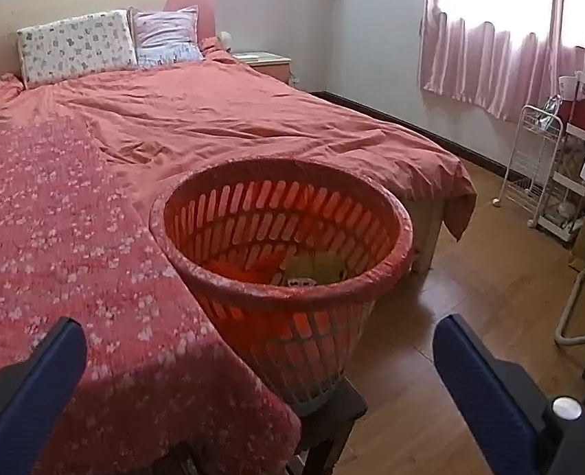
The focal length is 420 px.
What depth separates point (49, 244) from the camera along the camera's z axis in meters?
0.340

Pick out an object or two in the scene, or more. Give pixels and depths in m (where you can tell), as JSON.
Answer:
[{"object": "white wire rack", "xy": [546, 169]}, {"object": "orange duvet", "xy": [235, 121], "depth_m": 1.454}, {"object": "dark stool", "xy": [325, 416], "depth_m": 0.544}, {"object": "orange slatted basket", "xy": [285, 252], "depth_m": 0.616}]

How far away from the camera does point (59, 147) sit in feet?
1.734

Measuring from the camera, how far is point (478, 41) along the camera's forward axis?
220.9 centimetres

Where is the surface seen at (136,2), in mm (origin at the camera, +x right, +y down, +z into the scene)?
(-937, -1430, 2164)

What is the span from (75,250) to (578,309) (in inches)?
67.03

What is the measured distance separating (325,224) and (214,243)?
152 millimetres

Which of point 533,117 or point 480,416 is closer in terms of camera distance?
point 480,416

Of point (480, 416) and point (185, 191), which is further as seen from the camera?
point (185, 191)

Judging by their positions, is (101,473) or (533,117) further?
(533,117)

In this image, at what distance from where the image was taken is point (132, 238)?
36.3 centimetres

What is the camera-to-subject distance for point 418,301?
143.4cm

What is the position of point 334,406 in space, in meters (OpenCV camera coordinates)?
(0.061, 0.235, 0.553)

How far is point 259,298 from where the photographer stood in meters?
0.332

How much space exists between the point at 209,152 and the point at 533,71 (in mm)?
1868

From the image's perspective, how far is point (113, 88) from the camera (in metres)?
1.840

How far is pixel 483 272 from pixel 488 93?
4.181 ft

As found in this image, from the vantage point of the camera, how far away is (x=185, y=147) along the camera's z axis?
1198 millimetres
